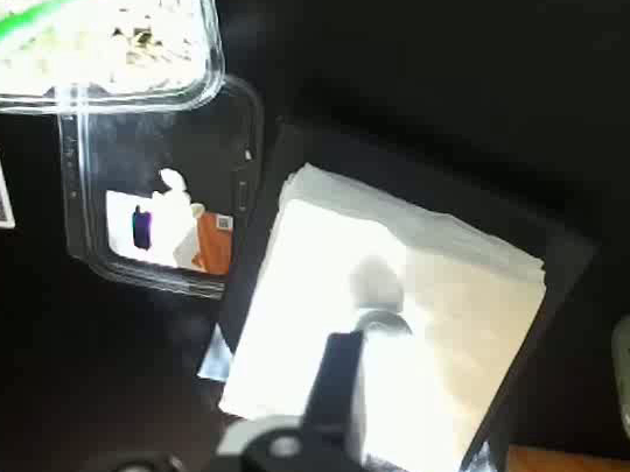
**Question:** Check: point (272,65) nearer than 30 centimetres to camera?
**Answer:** No.

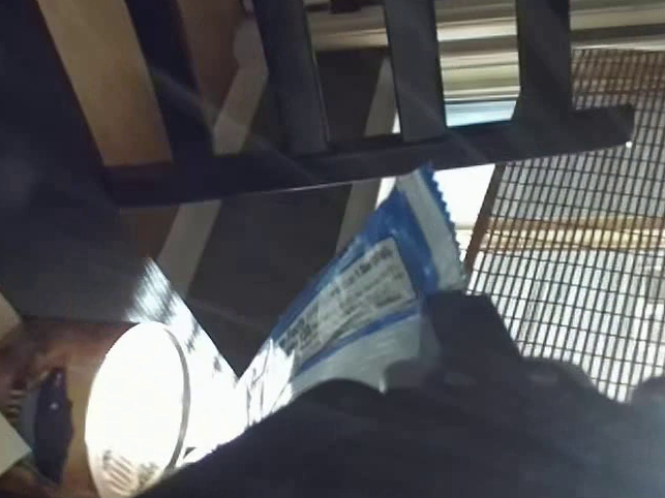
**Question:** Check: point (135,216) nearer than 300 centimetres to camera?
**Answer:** Yes.

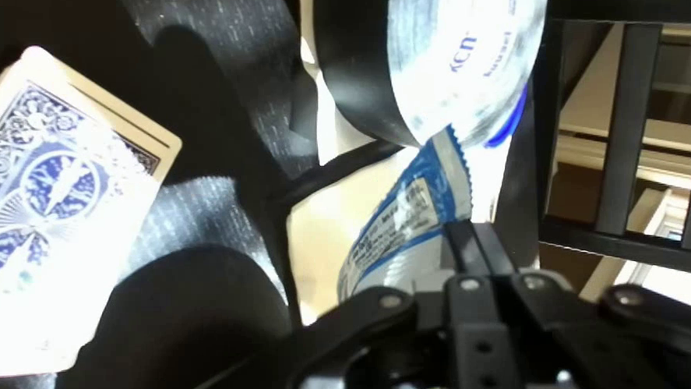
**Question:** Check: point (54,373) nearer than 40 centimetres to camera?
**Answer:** Yes.

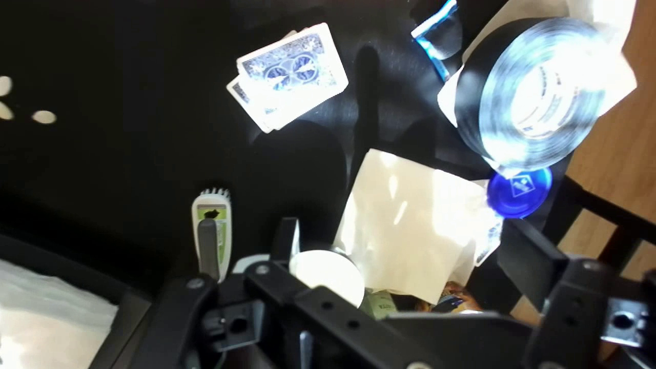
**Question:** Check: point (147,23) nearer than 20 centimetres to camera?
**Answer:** No.

